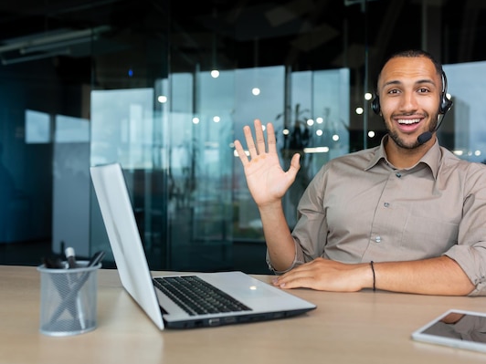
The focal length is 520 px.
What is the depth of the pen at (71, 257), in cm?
94.4
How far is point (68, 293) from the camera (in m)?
0.925
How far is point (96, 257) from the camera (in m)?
0.944
